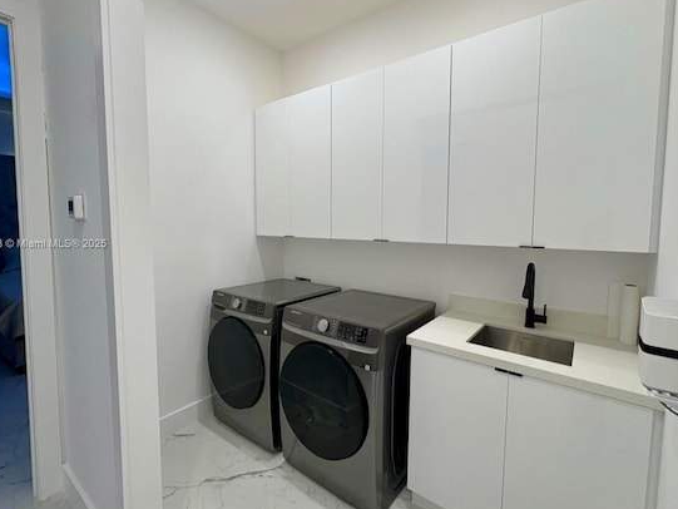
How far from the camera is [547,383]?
1202 mm

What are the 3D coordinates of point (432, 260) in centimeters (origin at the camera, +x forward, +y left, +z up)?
(205, -59, -3)

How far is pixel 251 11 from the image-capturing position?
2148 millimetres

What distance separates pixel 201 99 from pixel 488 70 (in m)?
1.78

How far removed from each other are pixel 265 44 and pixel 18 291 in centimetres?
242

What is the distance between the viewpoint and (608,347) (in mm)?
1393

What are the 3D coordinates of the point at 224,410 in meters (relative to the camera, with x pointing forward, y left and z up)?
(2.27, 0.77, -1.05)

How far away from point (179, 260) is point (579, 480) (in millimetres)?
2277

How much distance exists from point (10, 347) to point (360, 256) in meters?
2.68

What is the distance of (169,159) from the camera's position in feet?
6.76

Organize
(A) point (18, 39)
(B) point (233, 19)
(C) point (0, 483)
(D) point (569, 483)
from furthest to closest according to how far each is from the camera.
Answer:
(B) point (233, 19) → (C) point (0, 483) → (A) point (18, 39) → (D) point (569, 483)

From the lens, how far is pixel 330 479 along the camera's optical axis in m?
1.72

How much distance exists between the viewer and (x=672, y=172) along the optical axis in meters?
1.05

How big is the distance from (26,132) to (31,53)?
0.37m

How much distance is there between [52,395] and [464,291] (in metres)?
2.25

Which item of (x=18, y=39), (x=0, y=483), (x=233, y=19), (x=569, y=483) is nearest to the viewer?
(x=569, y=483)

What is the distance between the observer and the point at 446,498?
1492 mm

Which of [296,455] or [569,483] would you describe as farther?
[296,455]

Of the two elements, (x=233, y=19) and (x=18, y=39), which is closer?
(x=18, y=39)

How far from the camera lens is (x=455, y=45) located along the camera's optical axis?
155cm

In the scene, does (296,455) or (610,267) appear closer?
(610,267)

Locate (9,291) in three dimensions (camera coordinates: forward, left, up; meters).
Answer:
(2.24, 2.20, -0.24)

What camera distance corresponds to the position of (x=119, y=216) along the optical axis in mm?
1157
